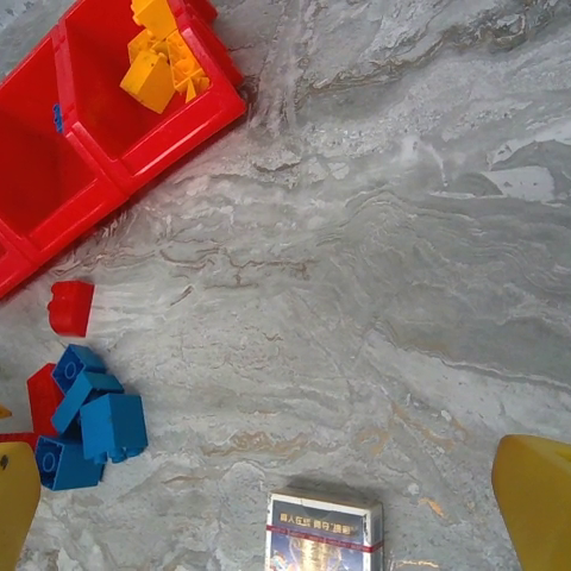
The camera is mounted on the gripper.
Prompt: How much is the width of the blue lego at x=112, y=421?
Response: 43mm.

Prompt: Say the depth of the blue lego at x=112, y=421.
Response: 321mm.

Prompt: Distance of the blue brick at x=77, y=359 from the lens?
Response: 371mm.

